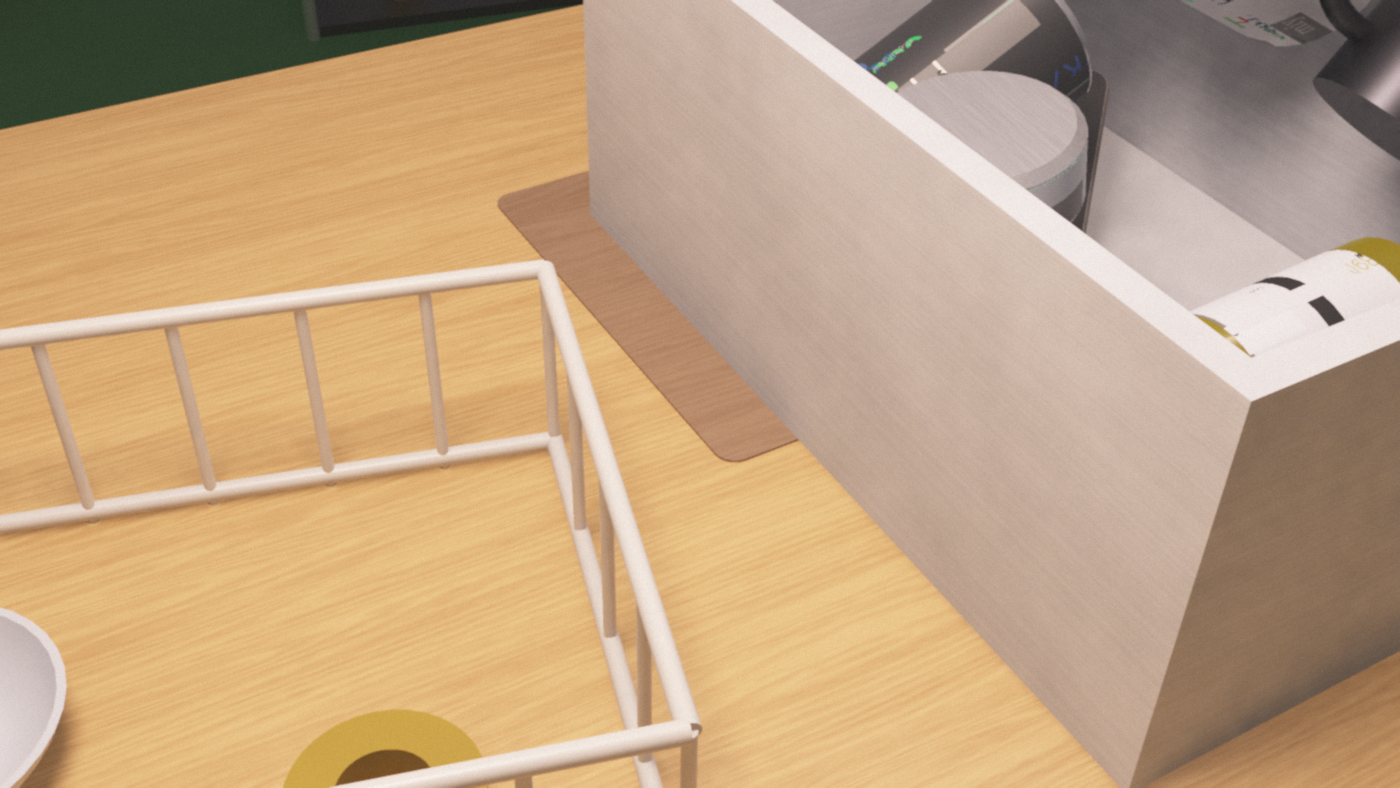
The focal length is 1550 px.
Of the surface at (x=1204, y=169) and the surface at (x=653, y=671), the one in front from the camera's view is the surface at (x=653, y=671).
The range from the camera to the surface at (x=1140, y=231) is 773 millimetres.
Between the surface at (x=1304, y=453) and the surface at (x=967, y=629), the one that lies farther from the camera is the surface at (x=967, y=629).
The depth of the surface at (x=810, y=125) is 564 millimetres.
